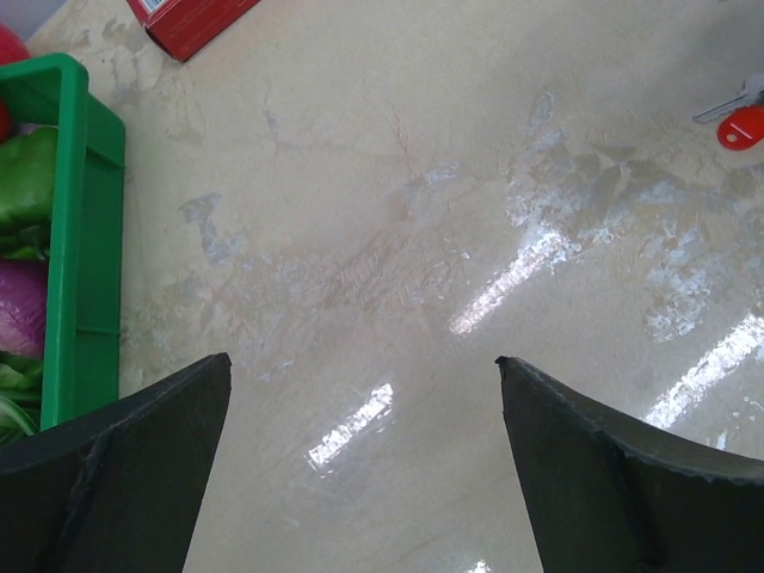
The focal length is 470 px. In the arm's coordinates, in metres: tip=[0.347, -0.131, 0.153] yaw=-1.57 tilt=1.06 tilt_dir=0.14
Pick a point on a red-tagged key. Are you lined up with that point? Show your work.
Red-tagged key: at (741, 130)
Spot straight below the gripper: (427, 376)
Offset right in the picture ≈ 0.189 m
Offset up in the picture ≈ 0.142 m
Picture right, in the arm's axes = (cos(yaw), sin(yaw)) = (cos(-1.57), sin(-1.57)) = (0.001, -1.000)
Picture up, in the arm's axes = (-sin(yaw), cos(yaw)) = (1.000, 0.001)
Move = offset right · picture right + offset up · picture up = 0.189 · (0.001, -1.000) + 0.142 · (1.000, 0.001) = (0.142, -0.189) m
Goal = tip + move = (0.347, -0.131) + (0.142, -0.189) = (0.489, -0.320) m
Distance to move = √(0.142² + (-0.189)²) = 0.236 m
Lined up (within 0.02 m)? 0.236 ≥ 0.02, so no
